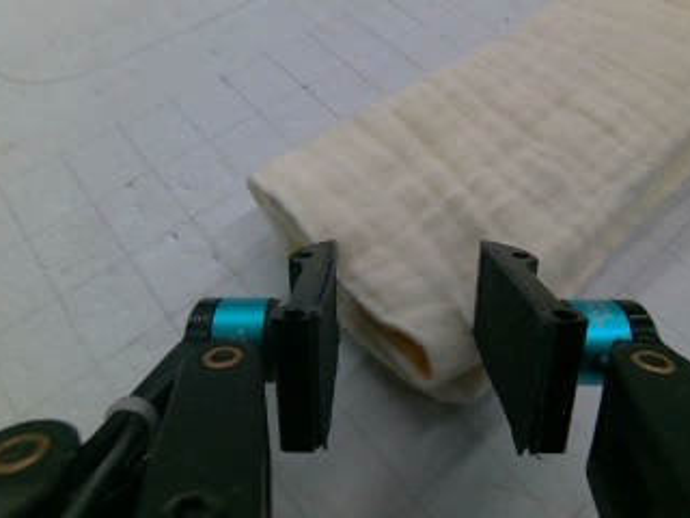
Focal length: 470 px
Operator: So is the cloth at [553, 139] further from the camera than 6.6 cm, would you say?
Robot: Yep.
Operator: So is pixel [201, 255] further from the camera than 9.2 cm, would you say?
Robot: Yep.
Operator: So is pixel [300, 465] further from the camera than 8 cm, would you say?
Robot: Yep.
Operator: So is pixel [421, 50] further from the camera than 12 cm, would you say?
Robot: Yep.
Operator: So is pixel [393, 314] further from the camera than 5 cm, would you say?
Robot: Yep.
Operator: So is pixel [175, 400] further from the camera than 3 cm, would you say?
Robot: Yep.
